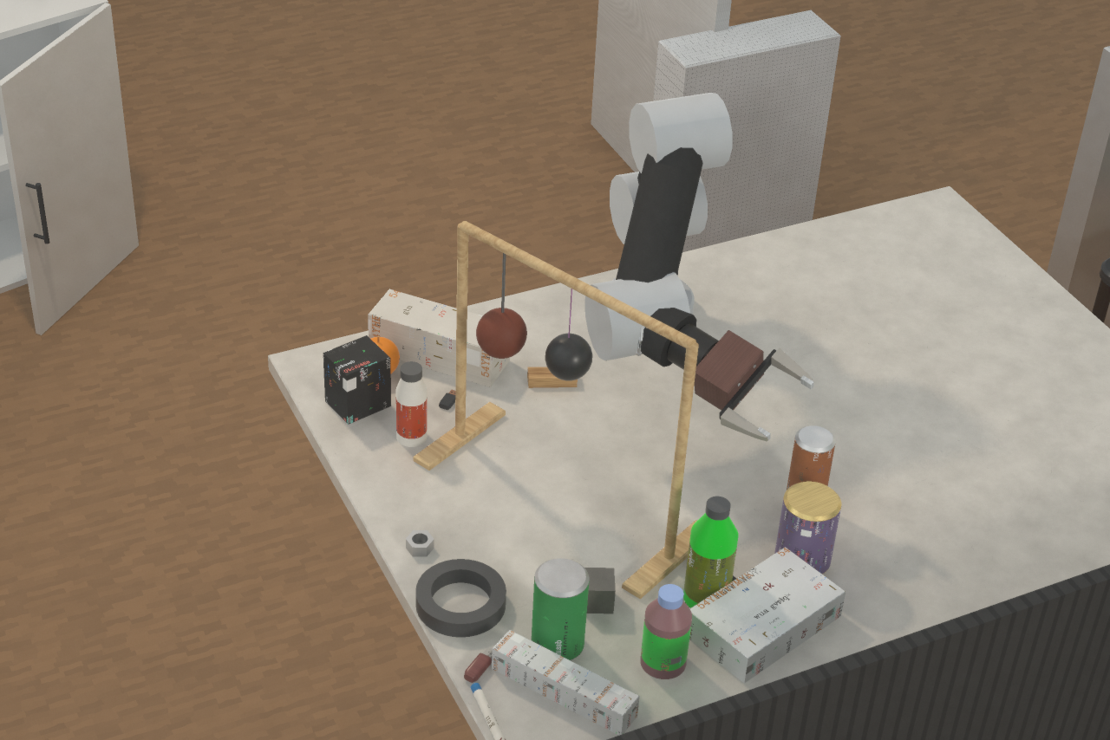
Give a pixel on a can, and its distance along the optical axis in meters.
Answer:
(560,606), 2.256 meters

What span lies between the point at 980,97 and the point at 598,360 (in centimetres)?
264.6

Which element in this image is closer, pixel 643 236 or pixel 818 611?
pixel 818 611

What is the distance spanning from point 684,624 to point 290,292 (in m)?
2.208

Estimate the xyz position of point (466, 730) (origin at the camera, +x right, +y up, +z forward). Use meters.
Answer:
(-0.156, -0.631, 3.309)

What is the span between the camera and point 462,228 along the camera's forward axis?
2.408 meters

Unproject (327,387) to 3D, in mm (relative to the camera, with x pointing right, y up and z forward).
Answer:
(-321, -25, 2667)

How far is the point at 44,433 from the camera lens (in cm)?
387.0

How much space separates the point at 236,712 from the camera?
3317 mm

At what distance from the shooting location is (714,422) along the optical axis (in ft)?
8.833

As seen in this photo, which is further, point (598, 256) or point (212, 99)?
point (212, 99)

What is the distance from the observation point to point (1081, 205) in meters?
3.914

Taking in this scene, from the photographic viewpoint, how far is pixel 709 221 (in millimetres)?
4357

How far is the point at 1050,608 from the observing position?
87.64 inches

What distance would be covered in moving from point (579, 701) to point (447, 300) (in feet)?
6.989

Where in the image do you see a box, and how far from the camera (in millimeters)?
(431, 336), 2718 millimeters

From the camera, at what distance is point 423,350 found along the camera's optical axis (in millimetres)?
2740

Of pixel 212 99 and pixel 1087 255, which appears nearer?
pixel 1087 255

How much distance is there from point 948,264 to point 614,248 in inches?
60.38
